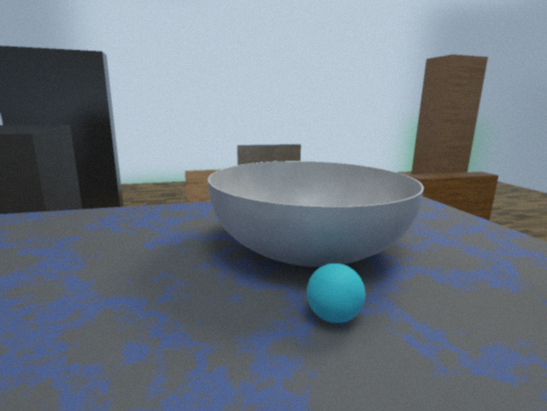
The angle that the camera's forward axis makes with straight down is 74 degrees.
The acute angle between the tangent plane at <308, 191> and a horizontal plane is 59 degrees.
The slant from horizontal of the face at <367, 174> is 87 degrees.
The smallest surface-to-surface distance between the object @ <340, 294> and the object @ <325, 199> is 0.6 in.
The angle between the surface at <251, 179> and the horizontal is 80 degrees.
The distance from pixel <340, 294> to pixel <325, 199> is 9.0 in.
